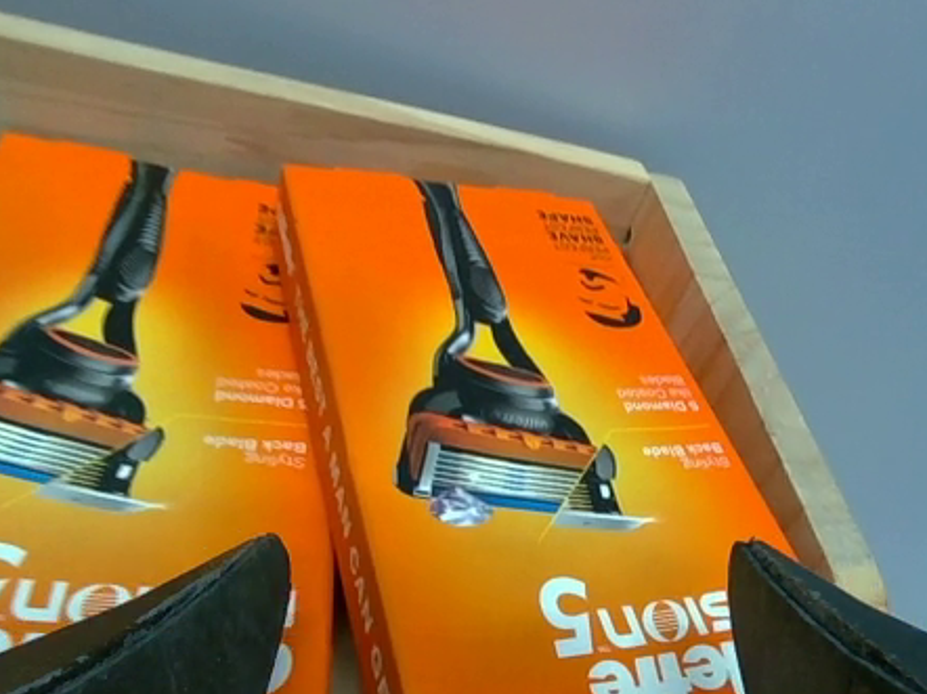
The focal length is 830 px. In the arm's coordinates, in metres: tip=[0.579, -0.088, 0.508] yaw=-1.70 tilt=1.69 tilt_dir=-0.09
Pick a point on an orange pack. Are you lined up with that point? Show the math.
Orange pack: pixel (546, 495)
Where the gripper would land if lowered vertically: (491, 592)
Error right in the picture: about 0.011 m
Error up in the picture: about 0.027 m
Picture right, in the arm's axes = (cos(yaw), sin(yaw)) = (cos(-1.70), sin(-1.70)) = (-0.129, -0.992)
Picture up, in the arm's axes = (-sin(yaw), cos(yaw)) = (0.992, -0.129)
Move = error right * picture right + error up * picture up = 0.011 * (-0.129, -0.992) + 0.027 * (0.992, -0.129) = (0.025, -0.014) m
New position = tip + move = (0.579, -0.088) + (0.025, -0.014) = (0.604, -0.102) m
Length of the move = sqrt(0.025^2 + (-0.014)^2) = 0.029 m
Lined up (within 0.02 m)? 0.029 >= 0.02, so no
